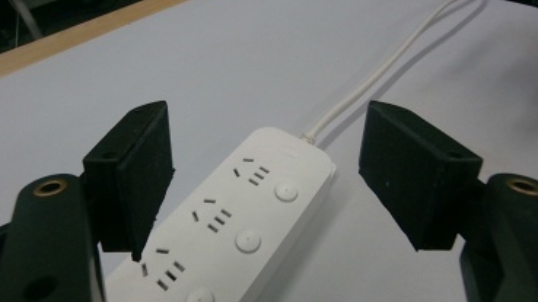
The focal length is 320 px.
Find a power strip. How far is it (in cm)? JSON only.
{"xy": [220, 244], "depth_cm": 18.6}
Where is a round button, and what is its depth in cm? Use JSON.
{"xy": [196, 295], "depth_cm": 16.6}
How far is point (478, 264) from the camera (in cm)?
7.0
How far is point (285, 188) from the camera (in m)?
0.208
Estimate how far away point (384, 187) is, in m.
0.098
